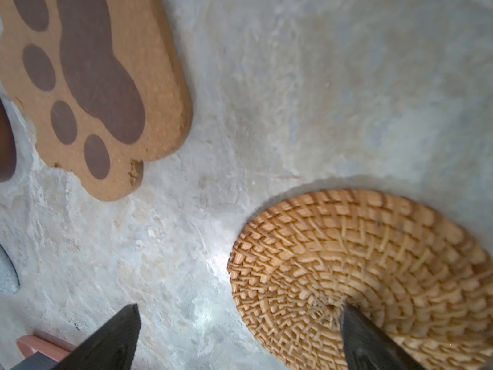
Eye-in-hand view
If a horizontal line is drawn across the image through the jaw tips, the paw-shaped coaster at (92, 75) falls above it.
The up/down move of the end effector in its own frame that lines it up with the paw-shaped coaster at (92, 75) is 9.2 cm up.
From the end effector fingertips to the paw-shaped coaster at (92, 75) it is 12.4 cm.
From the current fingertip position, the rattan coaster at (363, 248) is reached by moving 5.1 cm right, 3.6 cm up and 0.1 cm forward.
